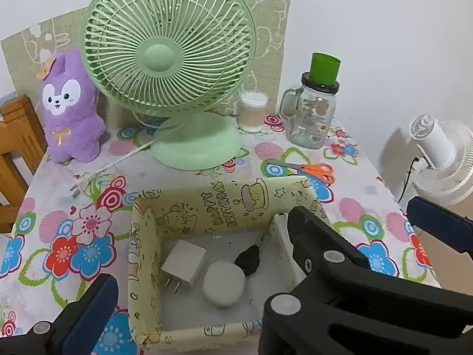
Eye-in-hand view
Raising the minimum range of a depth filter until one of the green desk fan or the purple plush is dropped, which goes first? The green desk fan
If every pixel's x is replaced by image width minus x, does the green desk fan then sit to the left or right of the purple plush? Left
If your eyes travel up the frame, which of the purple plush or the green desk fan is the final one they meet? The green desk fan
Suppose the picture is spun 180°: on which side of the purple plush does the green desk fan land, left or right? Left
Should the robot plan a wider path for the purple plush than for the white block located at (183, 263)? Yes
